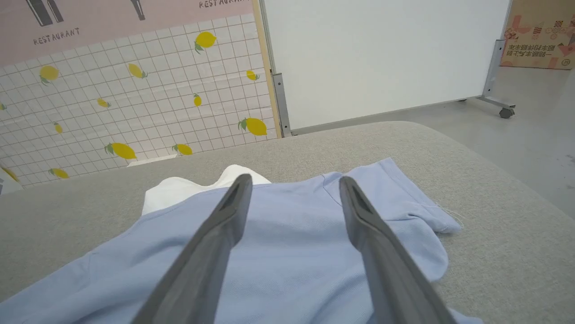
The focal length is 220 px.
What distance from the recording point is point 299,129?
3.861 feet

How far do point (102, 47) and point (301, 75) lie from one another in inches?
30.27

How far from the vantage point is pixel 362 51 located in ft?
3.319

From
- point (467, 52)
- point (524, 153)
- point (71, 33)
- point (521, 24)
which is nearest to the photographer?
point (71, 33)

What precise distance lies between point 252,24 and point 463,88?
3.809ft

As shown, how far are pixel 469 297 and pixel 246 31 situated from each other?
0.867 m

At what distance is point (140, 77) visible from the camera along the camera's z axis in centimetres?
79.7

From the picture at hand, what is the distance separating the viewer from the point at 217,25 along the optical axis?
0.744 metres

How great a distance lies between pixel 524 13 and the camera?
1.601 metres

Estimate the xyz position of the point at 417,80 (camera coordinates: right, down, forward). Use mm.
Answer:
(669, -413, 1116)

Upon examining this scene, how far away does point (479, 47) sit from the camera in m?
1.063

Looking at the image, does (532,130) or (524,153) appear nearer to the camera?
(524,153)

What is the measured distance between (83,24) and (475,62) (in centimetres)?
170.0

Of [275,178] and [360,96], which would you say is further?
[360,96]

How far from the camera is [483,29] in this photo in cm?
101.8

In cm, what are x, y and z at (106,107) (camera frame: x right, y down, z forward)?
(-70.1, -20.8, 83.4)

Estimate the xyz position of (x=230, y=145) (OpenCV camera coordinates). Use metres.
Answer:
(-0.248, -0.069, 0.966)

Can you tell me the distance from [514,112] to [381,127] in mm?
1128

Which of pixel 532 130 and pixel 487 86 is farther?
pixel 487 86

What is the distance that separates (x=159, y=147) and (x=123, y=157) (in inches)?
6.73

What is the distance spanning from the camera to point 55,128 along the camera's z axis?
2.780 feet

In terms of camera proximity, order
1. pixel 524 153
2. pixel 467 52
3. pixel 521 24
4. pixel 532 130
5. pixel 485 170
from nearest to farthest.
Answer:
pixel 485 170, pixel 524 153, pixel 532 130, pixel 467 52, pixel 521 24

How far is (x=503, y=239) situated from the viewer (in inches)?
8.74
